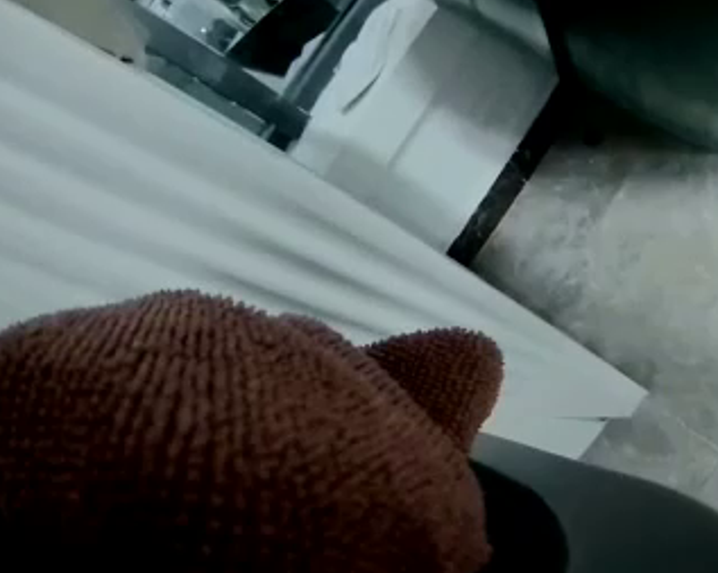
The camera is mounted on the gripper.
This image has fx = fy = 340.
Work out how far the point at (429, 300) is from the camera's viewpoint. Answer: About 9.4 cm from the camera.
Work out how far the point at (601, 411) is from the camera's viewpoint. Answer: About 29.7 cm from the camera.
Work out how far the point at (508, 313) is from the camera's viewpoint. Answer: About 11.9 cm from the camera.
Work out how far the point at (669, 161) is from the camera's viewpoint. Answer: About 48.5 cm from the camera.
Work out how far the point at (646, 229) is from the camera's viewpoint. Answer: About 50.2 cm from the camera.
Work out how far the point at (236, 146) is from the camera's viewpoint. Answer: About 5.3 cm from the camera.
